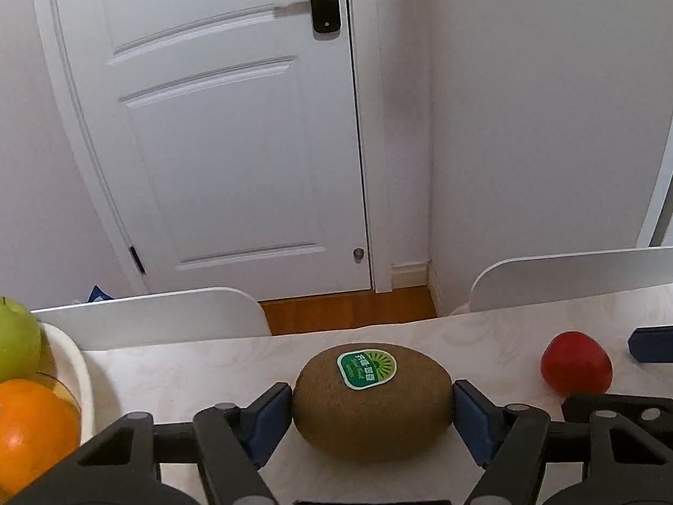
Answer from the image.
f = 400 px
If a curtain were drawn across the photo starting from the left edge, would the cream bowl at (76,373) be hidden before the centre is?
yes
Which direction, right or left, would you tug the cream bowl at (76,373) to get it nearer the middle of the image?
right
